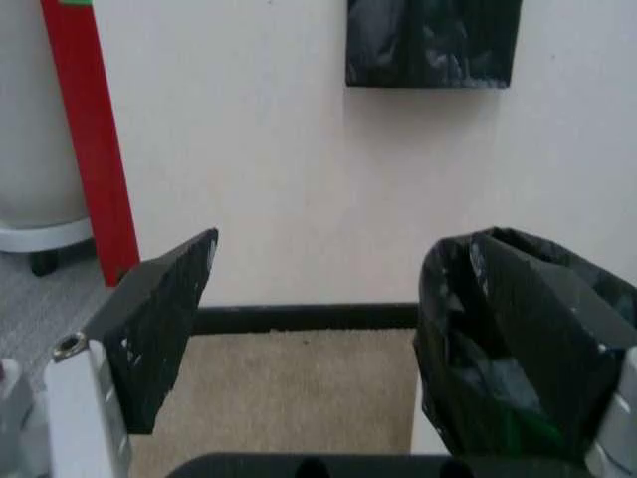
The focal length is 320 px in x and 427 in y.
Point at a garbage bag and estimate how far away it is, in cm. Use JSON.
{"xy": [421, 44], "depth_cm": 47.2}
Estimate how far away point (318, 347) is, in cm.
70.3
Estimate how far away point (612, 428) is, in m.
0.071
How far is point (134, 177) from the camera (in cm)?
59.3
